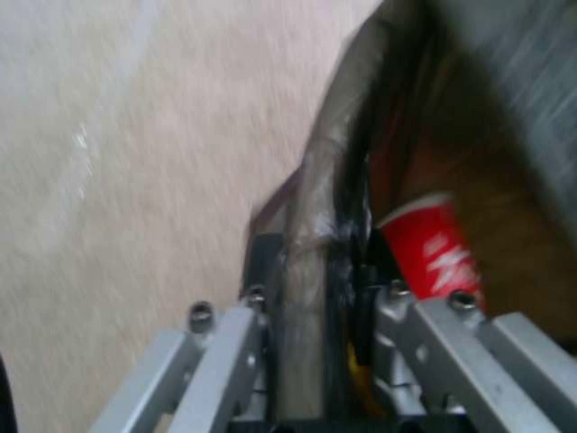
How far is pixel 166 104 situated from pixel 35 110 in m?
0.17

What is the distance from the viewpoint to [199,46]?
0.45 metres

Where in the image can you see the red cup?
(433, 246)

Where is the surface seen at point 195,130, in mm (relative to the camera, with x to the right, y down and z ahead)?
(-120, -88, 390)

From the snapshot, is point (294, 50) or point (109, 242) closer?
point (109, 242)

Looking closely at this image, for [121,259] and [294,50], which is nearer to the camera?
[121,259]

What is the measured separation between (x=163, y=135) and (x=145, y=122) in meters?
0.03

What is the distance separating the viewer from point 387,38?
13.0 centimetres

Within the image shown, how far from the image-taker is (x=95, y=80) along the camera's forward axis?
1.359 ft

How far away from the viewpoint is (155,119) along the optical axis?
1.293 ft

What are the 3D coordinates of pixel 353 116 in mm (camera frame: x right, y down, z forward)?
(26, -31, 117)

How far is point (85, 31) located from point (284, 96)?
31.9 centimetres

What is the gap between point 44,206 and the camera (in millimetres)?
338

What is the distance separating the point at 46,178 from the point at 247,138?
0.24 meters

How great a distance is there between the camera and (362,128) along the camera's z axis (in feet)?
0.39

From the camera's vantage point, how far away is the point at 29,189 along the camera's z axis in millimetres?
346

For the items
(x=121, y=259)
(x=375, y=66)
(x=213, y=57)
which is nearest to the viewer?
(x=375, y=66)

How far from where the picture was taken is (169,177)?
0.36m
